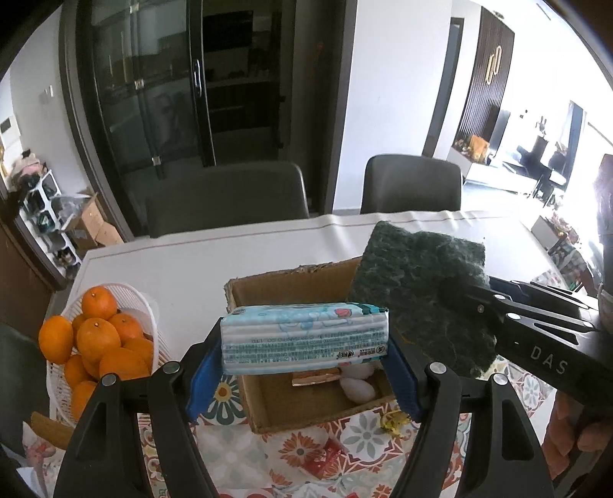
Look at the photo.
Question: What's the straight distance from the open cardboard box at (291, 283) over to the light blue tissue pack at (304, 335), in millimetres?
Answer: Roughly 157 millimetres.

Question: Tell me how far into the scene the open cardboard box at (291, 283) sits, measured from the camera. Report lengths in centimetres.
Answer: Roughly 24.5 centimetres.

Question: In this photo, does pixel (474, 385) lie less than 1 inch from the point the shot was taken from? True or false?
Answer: False.

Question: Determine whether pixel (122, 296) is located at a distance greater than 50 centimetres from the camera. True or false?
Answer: False.

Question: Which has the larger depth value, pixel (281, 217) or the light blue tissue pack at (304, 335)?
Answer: Pixel (281, 217).

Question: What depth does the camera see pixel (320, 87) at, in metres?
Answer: Roughly 1.131 metres.

